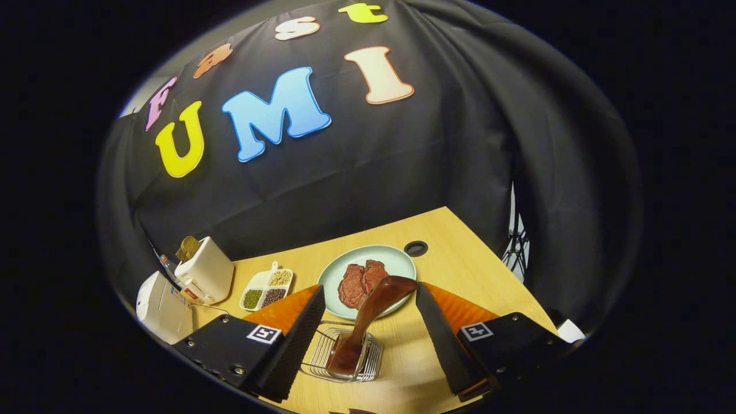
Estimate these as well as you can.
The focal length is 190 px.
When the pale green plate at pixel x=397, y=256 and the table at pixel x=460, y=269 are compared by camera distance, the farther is the pale green plate.
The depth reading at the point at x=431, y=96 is 48.9 centimeters.
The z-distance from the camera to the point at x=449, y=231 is 40.1 centimeters.
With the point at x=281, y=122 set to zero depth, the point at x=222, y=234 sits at 8.4 centimeters.
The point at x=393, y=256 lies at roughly 36.7 centimeters from the camera.
